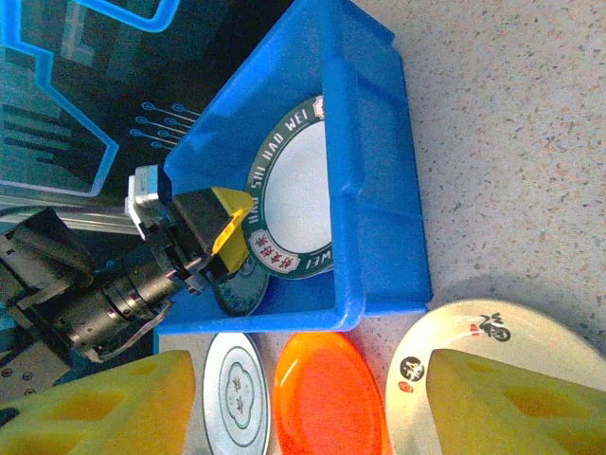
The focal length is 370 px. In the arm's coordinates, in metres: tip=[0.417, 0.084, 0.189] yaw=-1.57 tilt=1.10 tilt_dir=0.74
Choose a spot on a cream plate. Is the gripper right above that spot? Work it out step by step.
Cream plate: at (473, 332)
Spot straight below the gripper: (572, 346)
Gap right in the picture ≈ -0.053 m
Gap up in the picture ≈ 0.008 m
Picture right, in the arm's axes = (cos(yaw), sin(yaw)) = (cos(-1.57), sin(-1.57)) = (0.001, -1.000)
Picture up, in the arm's axes = (-sin(yaw), cos(yaw)) = (1.000, 0.001)
Move = gap right × picture right + gap up × picture up = -0.053 × (0.001, -1.000) + 0.008 × (1.000, 0.001) = (0.008, 0.053) m
Target = tip + move = (0.417, 0.084) + (0.008, 0.053) = (0.425, 0.137) m
Length of the move = √(0.008² + 0.053²) = 0.054 m
Lined up (within 0.02 m)? 0.054 ≥ 0.02, so no
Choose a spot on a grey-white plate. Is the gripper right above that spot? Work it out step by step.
Grey-white plate: at (235, 398)
Spot straight below the gripper: (572, 346)
Gap right in the picture ≈ -0.384 m
Gap up in the picture ≈ -0.074 m
Picture right, in the arm's axes = (cos(yaw), sin(yaw)) = (cos(-1.57), sin(-1.57)) = (0.001, -1.000)
Picture up, in the arm's axes = (-sin(yaw), cos(yaw)) = (1.000, 0.001)
Move = gap right × picture right + gap up × picture up = -0.384 × (0.001, -1.000) + (-0.074) × (1.000, 0.001) = (-0.074, 0.384) m
Target = tip + move = (0.417, 0.084) + (-0.074, 0.384) = (0.343, 0.468) m
Length of the move = √((-0.074)² + 0.384²) = 0.391 m
Lined up (within 0.02 m)? 0.391 ≥ 0.02, so no
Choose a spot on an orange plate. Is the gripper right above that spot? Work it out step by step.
Orange plate: at (326, 398)
Spot straight below the gripper: (572, 346)
Gap right in the picture ≈ -0.205 m
Gap up in the picture ≈ -0.051 m
Picture right, in the arm's axes = (cos(yaw), sin(yaw)) = (cos(-1.57), sin(-1.57)) = (0.001, -1.000)
Picture up, in the arm's axes = (-sin(yaw), cos(yaw)) = (1.000, 0.001)
Move = gap right × picture right + gap up × picture up = -0.205 × (0.001, -1.000) + (-0.051) × (1.000, 0.001) = (-0.051, 0.205) m
Target = tip + move = (0.417, 0.084) + (-0.051, 0.205) = (0.366, 0.289) m
Length of the move = √((-0.051)² + 0.205²) = 0.211 m
Lined up (within 0.02 m)? 0.211 ≥ 0.02, so no
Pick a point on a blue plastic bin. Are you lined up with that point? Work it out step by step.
Blue plastic bin: at (380, 171)
Spot straight below the gripper: (572, 346)
Gap right in the picture ≈ -0.072 m
Gap up in the picture ≈ 0.111 m
Picture right, in the arm's axes = (cos(yaw), sin(yaw)) = (cos(-1.57), sin(-1.57)) = (0.001, -1.000)
Picture up, in the arm's axes = (-sin(yaw), cos(yaw)) = (1.000, 0.001)
Move = gap right × picture right + gap up × picture up = -0.072 × (0.001, -1.000) + 0.111 × (1.000, 0.001) = (0.111, 0.072) m
Target = tip + move = (0.417, 0.084) + (0.111, 0.072) = (0.528, 0.156) m
Length of the move = √(0.111² + 0.072²) = 0.132 m
Lined up (within 0.02 m)? 0.132 ≥ 0.02, so no
